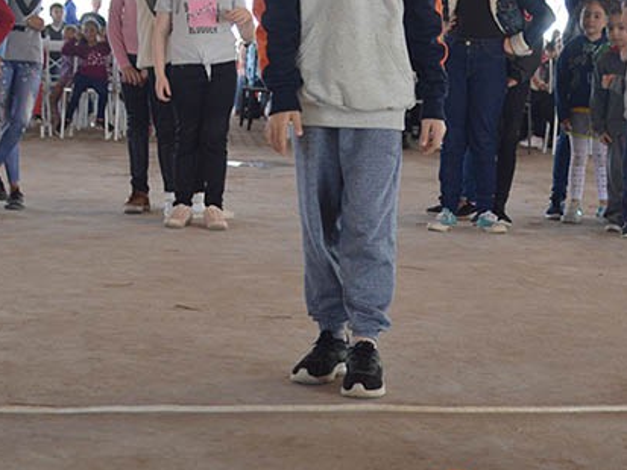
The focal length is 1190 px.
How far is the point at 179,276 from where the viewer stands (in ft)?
17.0

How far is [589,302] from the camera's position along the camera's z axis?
187 inches

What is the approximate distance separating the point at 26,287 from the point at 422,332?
1.67m

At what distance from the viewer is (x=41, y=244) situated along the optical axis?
5972mm

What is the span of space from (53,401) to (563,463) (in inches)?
53.3

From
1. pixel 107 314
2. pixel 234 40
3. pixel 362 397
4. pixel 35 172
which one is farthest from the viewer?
pixel 35 172

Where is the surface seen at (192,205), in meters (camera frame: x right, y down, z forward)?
(-0.69, -0.17, 6.93)

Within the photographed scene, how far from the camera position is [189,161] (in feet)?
21.9

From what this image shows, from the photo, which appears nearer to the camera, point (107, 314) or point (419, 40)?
point (419, 40)

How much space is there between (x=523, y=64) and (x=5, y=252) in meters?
3.06

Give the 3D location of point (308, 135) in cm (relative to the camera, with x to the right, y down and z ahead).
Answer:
(-1, -28, 336)

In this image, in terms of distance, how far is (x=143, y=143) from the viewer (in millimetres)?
7240

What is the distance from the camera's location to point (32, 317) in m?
4.27

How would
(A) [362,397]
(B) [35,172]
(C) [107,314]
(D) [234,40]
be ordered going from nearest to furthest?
(A) [362,397]
(C) [107,314]
(D) [234,40]
(B) [35,172]

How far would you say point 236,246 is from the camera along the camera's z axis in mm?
6054

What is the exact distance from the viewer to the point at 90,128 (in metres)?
16.9

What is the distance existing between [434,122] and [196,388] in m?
1.01

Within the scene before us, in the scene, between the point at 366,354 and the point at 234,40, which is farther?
the point at 234,40

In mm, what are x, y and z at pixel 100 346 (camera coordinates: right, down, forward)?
(-669, 355, 3868)

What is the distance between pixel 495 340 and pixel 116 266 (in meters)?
2.04

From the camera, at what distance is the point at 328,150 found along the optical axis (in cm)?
338

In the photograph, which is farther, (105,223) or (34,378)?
(105,223)

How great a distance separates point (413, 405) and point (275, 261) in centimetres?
250
